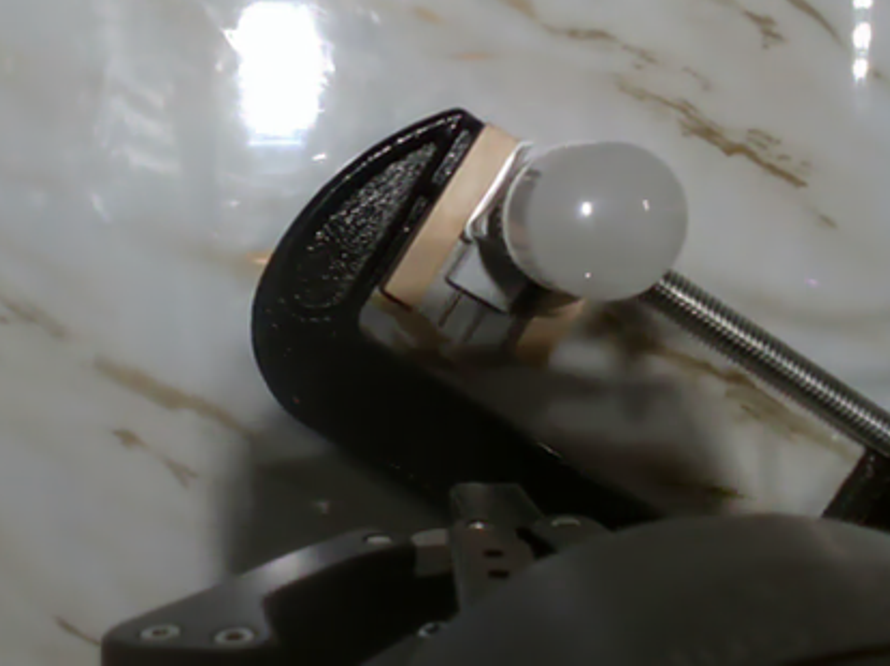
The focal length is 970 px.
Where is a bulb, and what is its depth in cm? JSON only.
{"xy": [596, 218], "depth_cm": 28.7}
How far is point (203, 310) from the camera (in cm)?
39.8
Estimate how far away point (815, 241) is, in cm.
40.4
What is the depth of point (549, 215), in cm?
28.9
